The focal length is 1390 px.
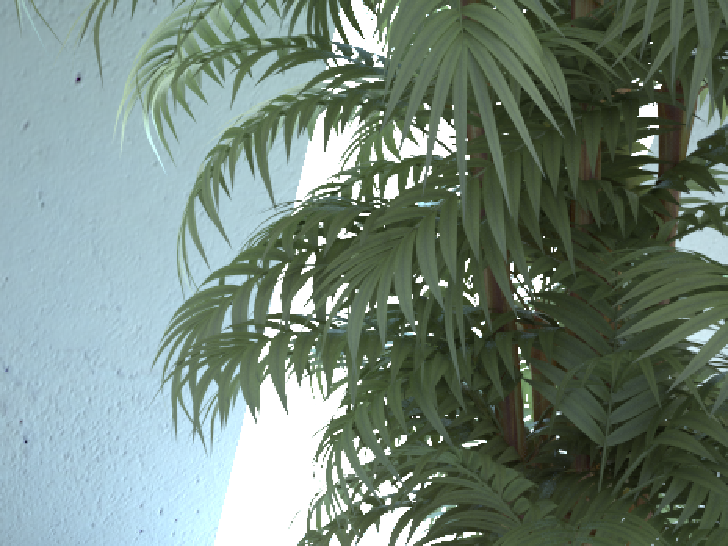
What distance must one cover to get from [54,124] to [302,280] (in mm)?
1098

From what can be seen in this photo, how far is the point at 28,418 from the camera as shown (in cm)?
262

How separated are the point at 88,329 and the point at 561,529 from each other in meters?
1.48

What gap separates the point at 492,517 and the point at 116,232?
1.21m

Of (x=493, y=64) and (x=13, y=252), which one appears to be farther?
(x=13, y=252)

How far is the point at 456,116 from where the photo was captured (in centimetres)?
96

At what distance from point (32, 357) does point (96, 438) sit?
0.28 meters

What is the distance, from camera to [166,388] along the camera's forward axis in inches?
105

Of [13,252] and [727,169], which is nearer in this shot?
[13,252]

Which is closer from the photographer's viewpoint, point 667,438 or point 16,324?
point 667,438

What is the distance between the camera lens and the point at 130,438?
2744 mm

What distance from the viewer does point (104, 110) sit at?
2.18 m

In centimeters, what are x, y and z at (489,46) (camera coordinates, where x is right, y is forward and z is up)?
(9, 98, 16)

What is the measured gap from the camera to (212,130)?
7.48 feet

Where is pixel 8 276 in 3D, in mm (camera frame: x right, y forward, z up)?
(-615, 2359, -6)

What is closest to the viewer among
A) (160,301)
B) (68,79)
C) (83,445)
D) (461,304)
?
(461,304)

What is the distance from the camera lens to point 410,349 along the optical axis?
1.35 metres

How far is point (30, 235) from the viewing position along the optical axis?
2.31 metres

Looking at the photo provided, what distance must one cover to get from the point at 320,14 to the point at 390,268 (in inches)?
17.8

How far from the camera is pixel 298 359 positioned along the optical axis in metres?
1.17

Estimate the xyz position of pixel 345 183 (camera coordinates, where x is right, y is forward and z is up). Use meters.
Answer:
(-0.02, 1.51, 0.10)

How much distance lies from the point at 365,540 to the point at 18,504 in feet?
3.94

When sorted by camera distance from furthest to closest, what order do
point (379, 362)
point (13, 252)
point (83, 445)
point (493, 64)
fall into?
point (83, 445)
point (13, 252)
point (379, 362)
point (493, 64)
